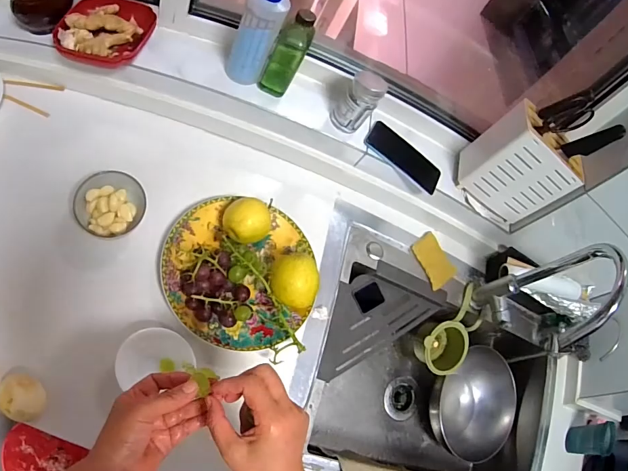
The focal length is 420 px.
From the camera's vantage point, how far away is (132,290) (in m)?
0.59

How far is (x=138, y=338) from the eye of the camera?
0.55 metres

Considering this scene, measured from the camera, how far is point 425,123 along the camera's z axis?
0.85 meters

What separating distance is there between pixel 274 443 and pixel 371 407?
0.67 m

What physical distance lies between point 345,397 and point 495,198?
1.823 feet

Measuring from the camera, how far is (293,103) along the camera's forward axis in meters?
0.74

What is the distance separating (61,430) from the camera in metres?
0.46

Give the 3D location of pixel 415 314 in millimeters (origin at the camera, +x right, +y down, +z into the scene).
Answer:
(210, 153, 823)

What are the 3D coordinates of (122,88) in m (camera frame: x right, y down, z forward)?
(-0.333, -0.281, 0.675)

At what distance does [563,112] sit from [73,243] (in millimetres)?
878

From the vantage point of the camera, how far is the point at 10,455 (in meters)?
0.83

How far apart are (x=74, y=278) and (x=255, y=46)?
468mm

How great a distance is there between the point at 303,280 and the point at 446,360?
19.99 inches

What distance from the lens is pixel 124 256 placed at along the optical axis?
608mm

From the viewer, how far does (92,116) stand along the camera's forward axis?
71.2 cm

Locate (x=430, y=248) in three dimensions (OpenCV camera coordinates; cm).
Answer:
(25.4, 2.3, 87.4)

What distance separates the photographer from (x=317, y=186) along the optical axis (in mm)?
818
